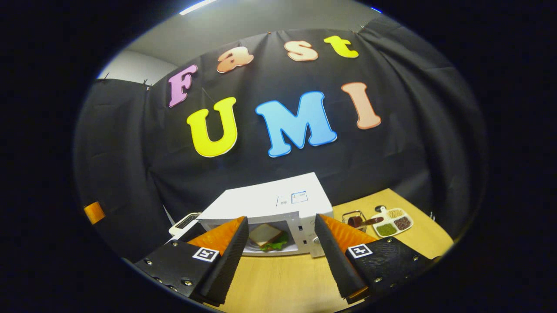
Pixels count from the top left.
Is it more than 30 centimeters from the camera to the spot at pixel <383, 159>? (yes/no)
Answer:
yes
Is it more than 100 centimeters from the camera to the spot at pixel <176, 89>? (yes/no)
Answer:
no
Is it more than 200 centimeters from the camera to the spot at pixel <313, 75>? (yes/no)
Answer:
no
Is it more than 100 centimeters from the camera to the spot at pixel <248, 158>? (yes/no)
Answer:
no
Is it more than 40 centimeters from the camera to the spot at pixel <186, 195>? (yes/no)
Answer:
yes
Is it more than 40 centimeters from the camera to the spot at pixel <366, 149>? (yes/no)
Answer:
yes
